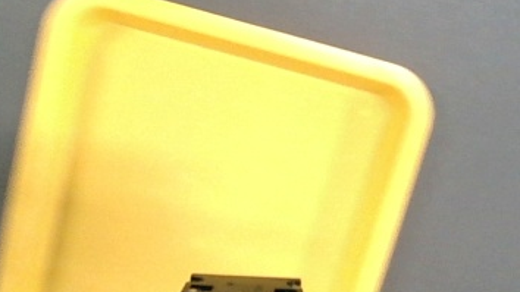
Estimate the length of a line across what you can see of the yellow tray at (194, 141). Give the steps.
Actual size: about 26.7 cm
Edges: (11, 183), (383, 275)
Apparent size = sqrt((383 - 11)^2 + (275 - 183)^2) = 383 px
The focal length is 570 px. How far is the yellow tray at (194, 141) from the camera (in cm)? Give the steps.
Distance = focal length * actual size / apparent size = 570 * 26.7 / 383 = 39.7 cm
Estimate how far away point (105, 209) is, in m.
0.419
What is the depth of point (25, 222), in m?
0.392
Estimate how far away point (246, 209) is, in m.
0.424
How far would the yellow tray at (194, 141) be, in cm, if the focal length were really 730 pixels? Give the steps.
Distance = focal length * actual size / apparent size = 730 * 26.7 / 383 = 50.9 cm
